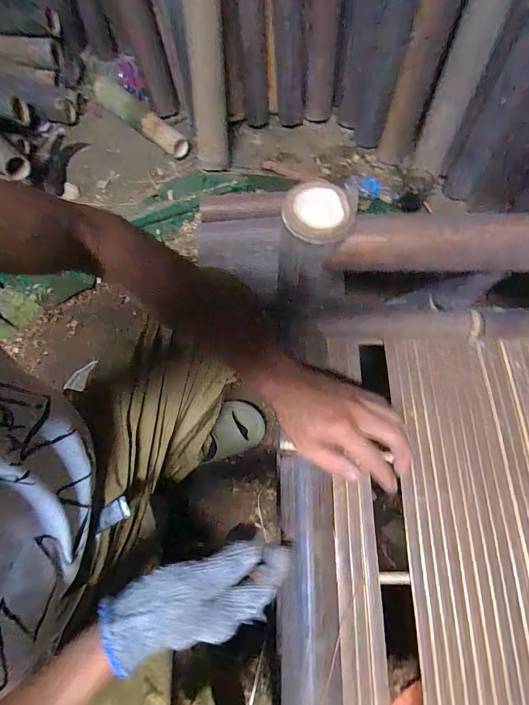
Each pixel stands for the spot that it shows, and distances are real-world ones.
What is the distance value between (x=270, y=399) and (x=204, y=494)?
17.44 inches

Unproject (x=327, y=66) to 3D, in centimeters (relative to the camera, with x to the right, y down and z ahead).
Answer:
(16.3, -73.7, 87.5)

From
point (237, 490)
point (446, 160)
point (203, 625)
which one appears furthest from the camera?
point (446, 160)

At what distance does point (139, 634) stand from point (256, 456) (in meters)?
0.442

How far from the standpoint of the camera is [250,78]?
1.015 m

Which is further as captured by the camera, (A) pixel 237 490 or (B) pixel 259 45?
(B) pixel 259 45

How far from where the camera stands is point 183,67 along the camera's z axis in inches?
34.50

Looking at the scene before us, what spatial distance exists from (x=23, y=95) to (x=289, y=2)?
768 millimetres

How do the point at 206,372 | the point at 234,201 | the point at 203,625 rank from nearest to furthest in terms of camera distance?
the point at 203,625 < the point at 206,372 < the point at 234,201

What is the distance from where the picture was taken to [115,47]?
968 mm

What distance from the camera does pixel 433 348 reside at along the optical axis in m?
0.455

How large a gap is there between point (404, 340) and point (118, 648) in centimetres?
44.2

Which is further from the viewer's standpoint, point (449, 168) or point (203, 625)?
point (449, 168)

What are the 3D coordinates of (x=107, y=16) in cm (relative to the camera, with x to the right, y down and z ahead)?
(-42.1, -90.2, 91.3)

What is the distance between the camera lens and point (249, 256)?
79.3 centimetres

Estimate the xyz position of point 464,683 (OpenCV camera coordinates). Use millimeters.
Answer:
(211, 351, 354)

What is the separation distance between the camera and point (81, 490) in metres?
0.346

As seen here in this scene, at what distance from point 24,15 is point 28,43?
0.089 meters

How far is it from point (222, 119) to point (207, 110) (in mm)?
44

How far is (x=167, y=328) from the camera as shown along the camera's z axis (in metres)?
0.423

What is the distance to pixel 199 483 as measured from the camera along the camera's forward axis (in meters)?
0.690

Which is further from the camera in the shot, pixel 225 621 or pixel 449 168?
pixel 449 168

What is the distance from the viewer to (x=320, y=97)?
1.020 metres
